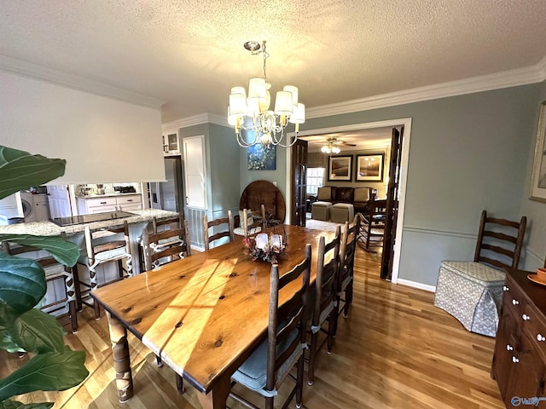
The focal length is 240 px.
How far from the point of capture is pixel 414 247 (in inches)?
120

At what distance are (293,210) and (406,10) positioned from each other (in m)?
2.93

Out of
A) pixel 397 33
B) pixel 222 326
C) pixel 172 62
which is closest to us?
pixel 222 326

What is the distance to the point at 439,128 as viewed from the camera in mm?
2750

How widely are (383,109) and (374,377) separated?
9.58ft

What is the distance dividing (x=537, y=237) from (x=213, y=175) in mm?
4035

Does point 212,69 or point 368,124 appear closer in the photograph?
point 212,69

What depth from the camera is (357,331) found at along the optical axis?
2227 mm

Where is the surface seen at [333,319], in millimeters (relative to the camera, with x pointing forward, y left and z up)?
(1985, -511, -962)

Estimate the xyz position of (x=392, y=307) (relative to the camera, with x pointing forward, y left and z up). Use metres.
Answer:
(2.62, -1.32, -1.14)

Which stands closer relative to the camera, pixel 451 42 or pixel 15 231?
pixel 451 42

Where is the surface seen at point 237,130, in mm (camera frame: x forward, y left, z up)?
(2115, 316, 659)

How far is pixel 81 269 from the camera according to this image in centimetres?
250

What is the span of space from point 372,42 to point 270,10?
0.85 m

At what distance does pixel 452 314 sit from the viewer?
2443 millimetres

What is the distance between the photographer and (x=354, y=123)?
332 centimetres

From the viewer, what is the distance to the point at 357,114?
328cm

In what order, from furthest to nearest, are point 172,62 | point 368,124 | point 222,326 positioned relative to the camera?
point 368,124, point 172,62, point 222,326

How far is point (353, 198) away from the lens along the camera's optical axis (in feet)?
26.5

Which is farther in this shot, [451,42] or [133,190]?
[133,190]

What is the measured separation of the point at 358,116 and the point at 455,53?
134cm

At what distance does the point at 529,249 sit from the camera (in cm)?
219

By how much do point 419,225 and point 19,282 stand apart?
3444 mm
